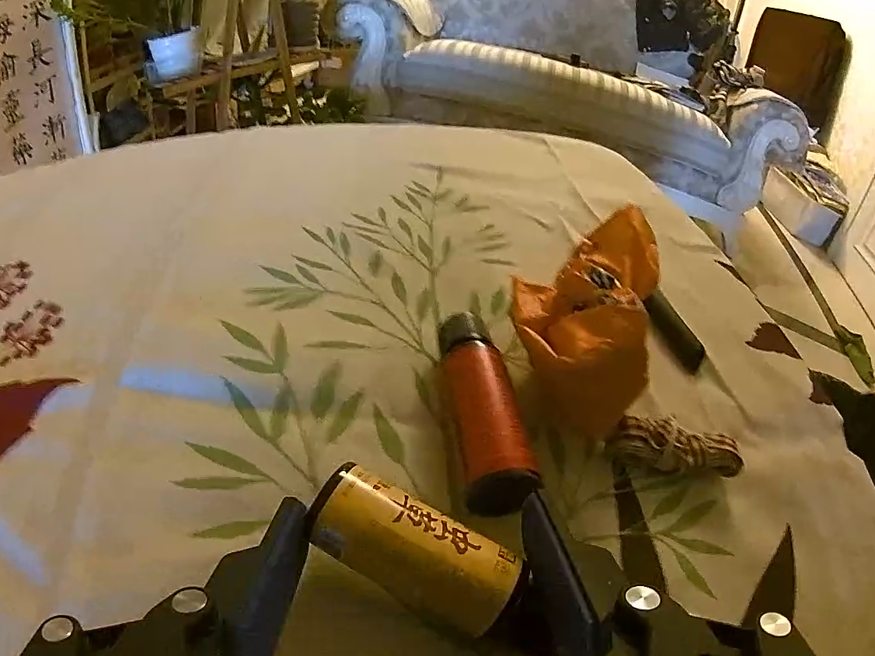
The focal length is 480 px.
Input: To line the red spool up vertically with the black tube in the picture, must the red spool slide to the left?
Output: no
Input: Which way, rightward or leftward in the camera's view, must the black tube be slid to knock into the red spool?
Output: leftward
